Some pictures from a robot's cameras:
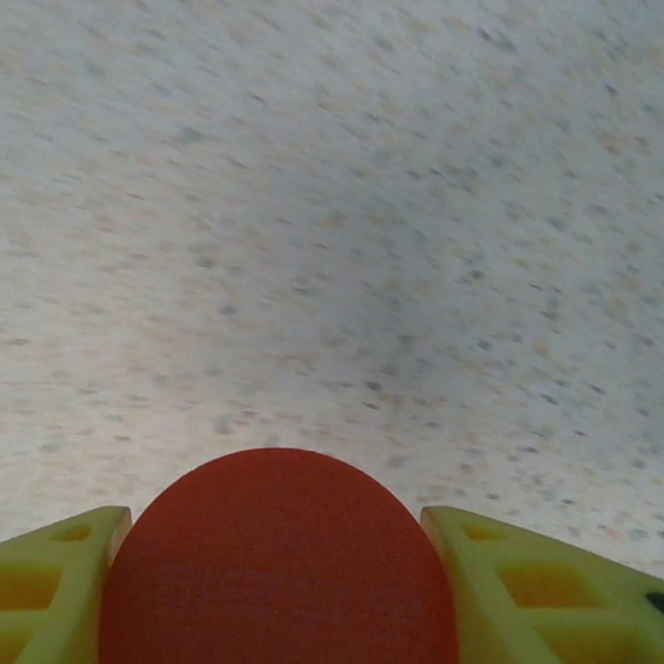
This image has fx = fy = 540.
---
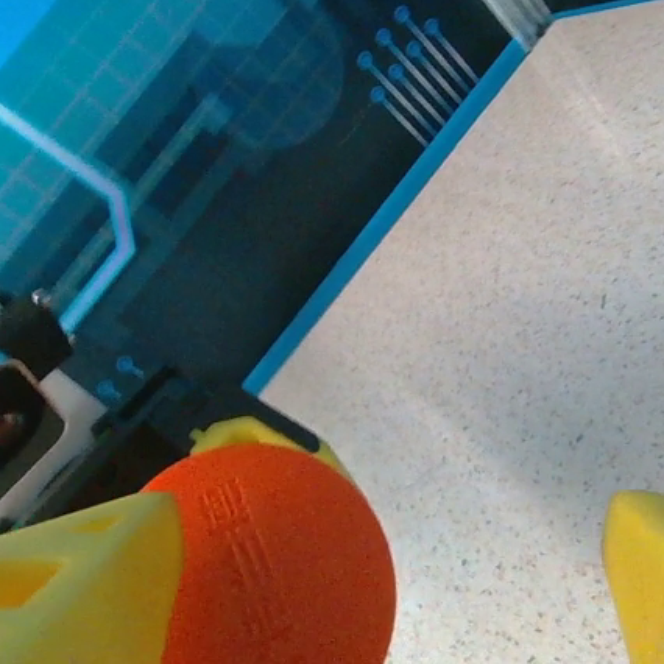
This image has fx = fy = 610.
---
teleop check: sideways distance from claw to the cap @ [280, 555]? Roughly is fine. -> 2 cm to the left
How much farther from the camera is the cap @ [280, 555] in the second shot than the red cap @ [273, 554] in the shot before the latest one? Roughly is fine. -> 3 cm
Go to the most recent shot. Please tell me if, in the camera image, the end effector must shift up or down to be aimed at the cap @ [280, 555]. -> Down
